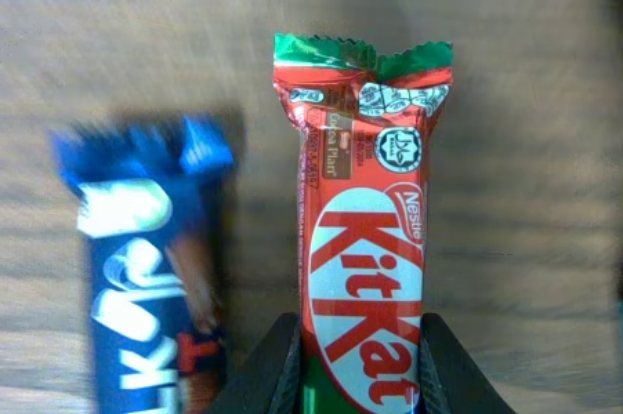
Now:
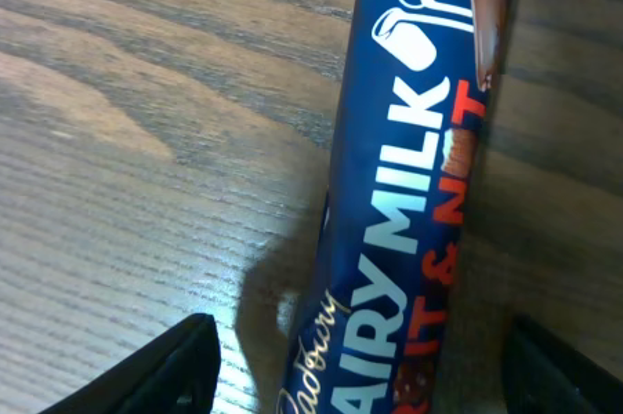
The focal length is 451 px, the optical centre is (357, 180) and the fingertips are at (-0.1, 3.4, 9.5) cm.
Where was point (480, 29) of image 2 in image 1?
[191, 289]
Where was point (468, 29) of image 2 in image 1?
[180, 294]
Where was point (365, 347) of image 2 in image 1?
out of view
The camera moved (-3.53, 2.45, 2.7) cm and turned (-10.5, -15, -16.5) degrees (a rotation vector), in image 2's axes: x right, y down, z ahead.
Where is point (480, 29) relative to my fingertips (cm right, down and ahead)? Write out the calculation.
Match in image 1: (191, 289)
Lens distortion: small
Without the rotation = (191, 289) rotated by (10.5, 15, 16.5) degrees = (306, 170)
Shift in x = 306 - 480 = -174 px
Pixels from centre = 306 - 357 = -51 px
Depth = (focal length · move right - pixels from centre · move ahead) / shift = (451 · (-3.53) - (-51) · 2.7) / (-174) = (-1592.03 - (-137.7)) / (-174) = -1454.33 / (-174) = 8.4 cm
Right of the camera = (x - centre x) · depth / focal length = (480 - 357) · 8.4 / 451 = 2.3 cm
Down from the camera = (y - centre y) · depth / focal length = (29 - 180) · 8.4 / 451 = -2.8 cm
From the fingertips = (right, down, depth) - fingertips = (2.3, -2.8, 8.4) - (-0.1, 3.4, 9.5) = (2.4, -6.2, -1.1) cm
Between the fingers? no
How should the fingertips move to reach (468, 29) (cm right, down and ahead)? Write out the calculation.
Match in image 1: (180, 294)
Lens distortion: small
Without the rotation = (180, 294) rotated by (10.5, 15, 16.5) degrees = (296, 171)
Shift in x = 296 - 468 = -172 px
Pixels from centre = 296 - 357 = -61 px
Depth = (focal length · move right - pixels from centre · move ahead) / shift = (451 · (-3.53) - (-61) · 2.7) / (-172) = (-1592.03 - (-164.7)) / (-172) = -1427.33 / (-172) = 8.3 cm
Right of the camera = (x - centre x) · depth / focal length = (468 - 357) · 8.3 / 451 = 2.0 cm
Down from the camera = (y - centre y) · depth / focal length = (29 - 180) · 8.3 / 451 = -2.8 cm
From the fingertips = (right, down, depth) - fingertips = (2.0, -2.8, 8.3) - (-0.1, 3.4, 9.5) = (2.1, -6.2, -1.2) cm
Between the fingers? no
